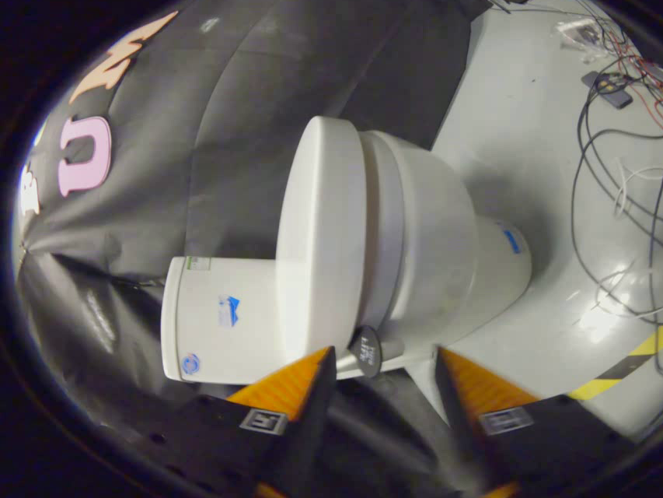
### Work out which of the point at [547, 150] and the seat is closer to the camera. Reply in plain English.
Of the point at [547, 150] and the seat, the one in front from the camera's view is the seat.

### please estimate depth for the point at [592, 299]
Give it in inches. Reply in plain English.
The camera is separated from the point at [592, 299] by 10.5 in.

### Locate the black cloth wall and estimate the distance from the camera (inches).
[230, 119], 21.9 in

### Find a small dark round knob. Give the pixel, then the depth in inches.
[365, 351], 6.8 in

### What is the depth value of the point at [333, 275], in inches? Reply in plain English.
Along the camera's viewing axis, the point at [333, 275] is 6.7 in out.

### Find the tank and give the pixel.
[218, 319]

